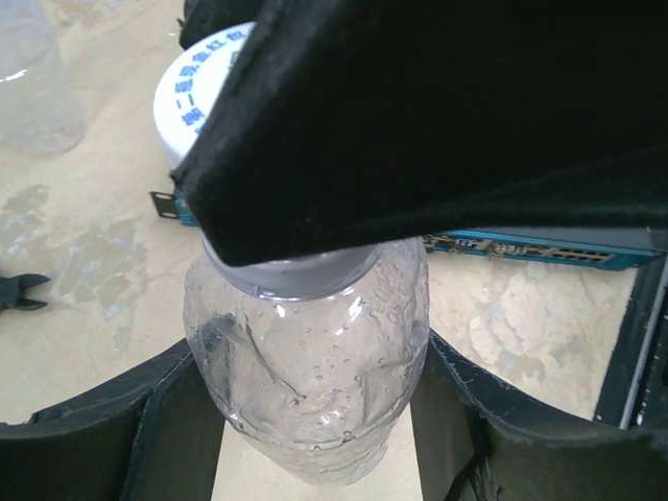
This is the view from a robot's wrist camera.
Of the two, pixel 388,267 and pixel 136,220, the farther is pixel 136,220.
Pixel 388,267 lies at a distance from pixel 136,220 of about 14 inches.
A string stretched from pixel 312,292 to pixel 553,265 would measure 17 inches.
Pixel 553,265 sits 18 inches from the camera.
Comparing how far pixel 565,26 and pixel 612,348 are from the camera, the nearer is pixel 565,26.
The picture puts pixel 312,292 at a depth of 3 inches.
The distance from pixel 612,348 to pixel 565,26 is 19 inches.
